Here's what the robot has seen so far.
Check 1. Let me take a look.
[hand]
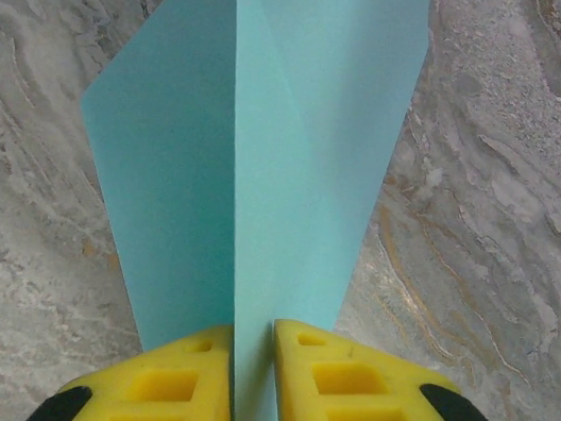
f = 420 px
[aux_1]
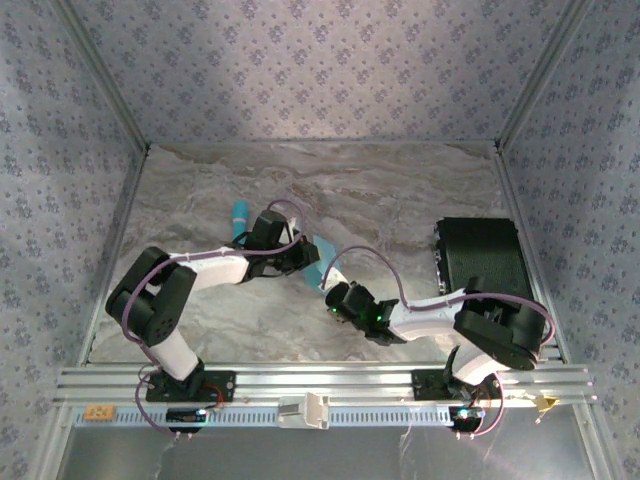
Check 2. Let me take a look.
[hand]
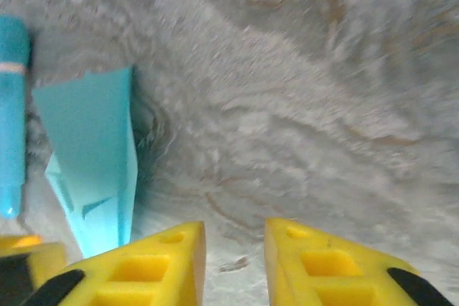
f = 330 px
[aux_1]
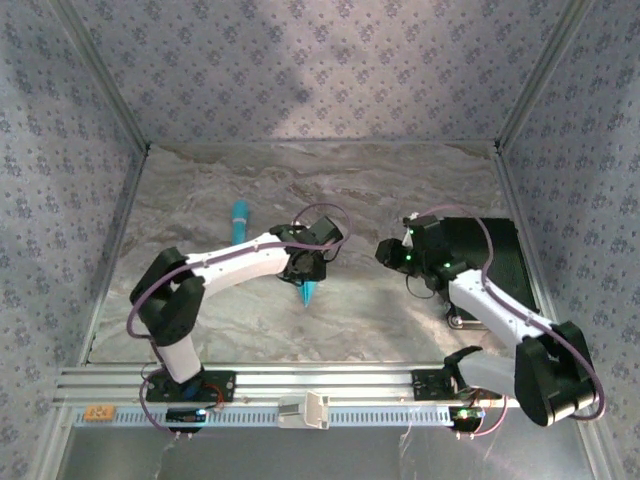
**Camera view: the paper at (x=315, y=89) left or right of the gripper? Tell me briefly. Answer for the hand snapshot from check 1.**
Confirmed: right.

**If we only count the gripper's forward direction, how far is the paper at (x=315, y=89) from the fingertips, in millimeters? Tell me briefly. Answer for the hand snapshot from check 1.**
About 58 mm, forward only.

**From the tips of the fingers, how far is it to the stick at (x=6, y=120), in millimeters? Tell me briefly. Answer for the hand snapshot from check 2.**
About 377 mm.

